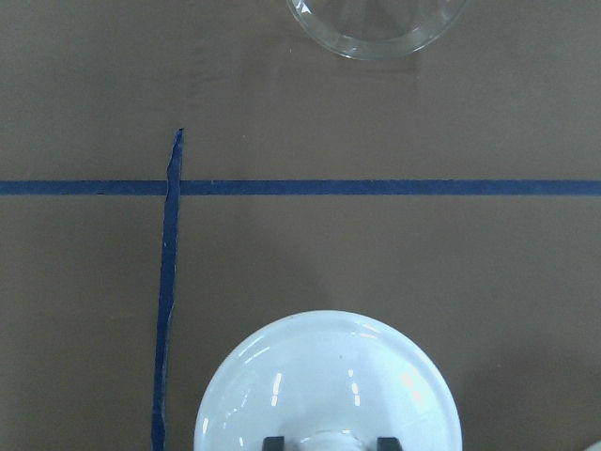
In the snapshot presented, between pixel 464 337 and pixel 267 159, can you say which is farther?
pixel 267 159

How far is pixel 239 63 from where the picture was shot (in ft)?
0.96

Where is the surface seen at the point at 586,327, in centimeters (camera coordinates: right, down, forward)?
(16.9, 5.9, 25.8)

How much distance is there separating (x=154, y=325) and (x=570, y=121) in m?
0.29

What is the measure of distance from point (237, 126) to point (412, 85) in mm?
118

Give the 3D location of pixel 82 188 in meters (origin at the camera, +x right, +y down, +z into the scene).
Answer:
(-0.142, -0.026, 0.283)

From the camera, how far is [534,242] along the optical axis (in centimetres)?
26.7

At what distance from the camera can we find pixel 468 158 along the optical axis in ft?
0.91

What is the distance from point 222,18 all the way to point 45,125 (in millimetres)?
139

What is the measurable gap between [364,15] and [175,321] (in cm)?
23.6

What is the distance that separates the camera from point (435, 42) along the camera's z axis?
0.29 m

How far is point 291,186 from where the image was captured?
278mm

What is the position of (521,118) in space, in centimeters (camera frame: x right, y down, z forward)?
(14.2, -7.0, 28.0)

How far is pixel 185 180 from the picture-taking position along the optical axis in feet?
0.92

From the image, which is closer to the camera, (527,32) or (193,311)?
(193,311)

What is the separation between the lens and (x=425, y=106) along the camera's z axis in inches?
11.18

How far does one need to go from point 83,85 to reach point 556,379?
0.35 meters

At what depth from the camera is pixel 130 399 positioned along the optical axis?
26.0cm

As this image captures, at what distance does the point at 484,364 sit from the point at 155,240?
213mm

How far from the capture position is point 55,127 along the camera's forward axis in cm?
29.1
